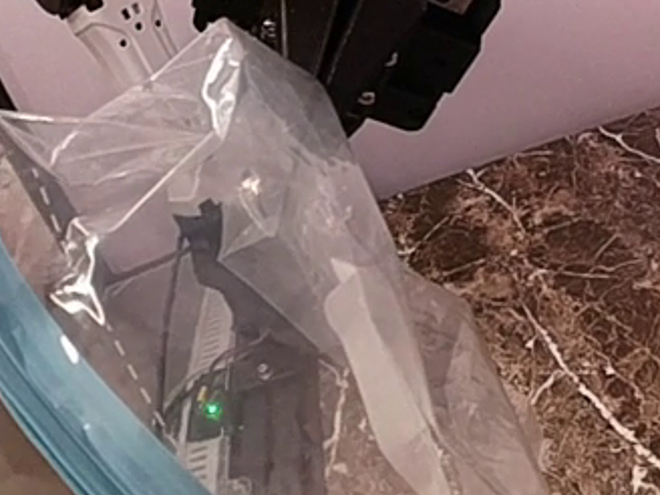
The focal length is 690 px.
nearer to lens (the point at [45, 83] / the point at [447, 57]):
the point at [447, 57]
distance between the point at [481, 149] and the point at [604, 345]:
37.0 cm
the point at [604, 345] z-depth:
47.7 cm
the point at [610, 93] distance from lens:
76.8 cm
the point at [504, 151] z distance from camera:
80.0 cm
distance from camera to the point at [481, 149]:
79.5 cm
